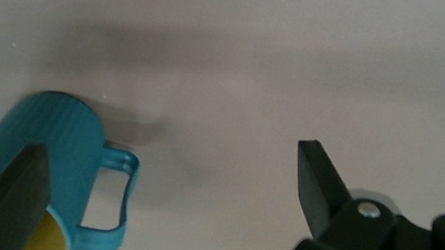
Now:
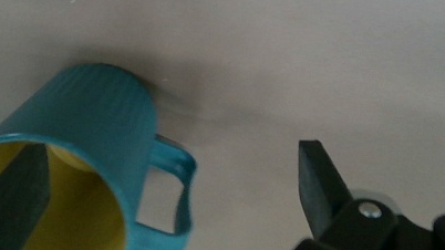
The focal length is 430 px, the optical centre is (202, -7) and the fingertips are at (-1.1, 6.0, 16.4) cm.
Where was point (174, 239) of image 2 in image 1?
[113, 234]
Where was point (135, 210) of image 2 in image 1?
[80, 217]
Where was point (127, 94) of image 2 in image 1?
[69, 117]
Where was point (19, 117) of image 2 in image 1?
out of view
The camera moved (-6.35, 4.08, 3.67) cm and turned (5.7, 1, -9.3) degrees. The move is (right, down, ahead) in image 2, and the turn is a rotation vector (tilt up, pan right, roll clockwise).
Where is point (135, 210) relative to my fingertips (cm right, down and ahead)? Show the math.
Same point in image 1: (80, 217)
Lens distortion: small
Corrected for the turn = (80, 217) rotated by (-5.7, -1, 9.3) degrees = (24, 251)
Disparity in x = 24 - 135 = -111 px
Pixels from centre = 24 - 202 = -178 px
Depth = (focal length × move right - pixels from centre × move ahead) / disparity = (430 × (-6.35) - (-178) × 3.67) / (-111) = (-2730.5 - (-653.26)) / (-111) = -2077.24 / (-111) = 18.7 cm
Right of the camera = (x - centre x) × depth / focal length = (135 - 202) × 18.7 / 430 = -2.9 cm
Down from the camera = (y - centre y) × depth / focal length = (210 - (-7)) × 18.7 / 430 = 9.4 cm
Offset = (right, down, depth) - fingertips = (-2.9, 9.4, 18.7) - (-1.1, 6.0, 16.4) = (-1.8, 3.4, 2.3) cm
Between the fingers? no
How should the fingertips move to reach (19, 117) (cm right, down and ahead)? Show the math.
Same point in image 1: out of view, so can't triangulate
Estimated depth ≈ 19.7 cm
Right of the camera = (x - centre x) × depth / focal length = (19 - 202) × 19.7 / 430 = -8.4 cm
Down from the camera = (y - centre y) × depth / focal length = (117 - (-7)) × 19.7 / 430 = 5.7 cm
Offset = (right, down, depth) - fingertips = (-8.4, 5.7, 19.7) - (-1.1, 6.0, 16.4) = (-7.3, -0.3, 3.3) cm
Between the fingers? no
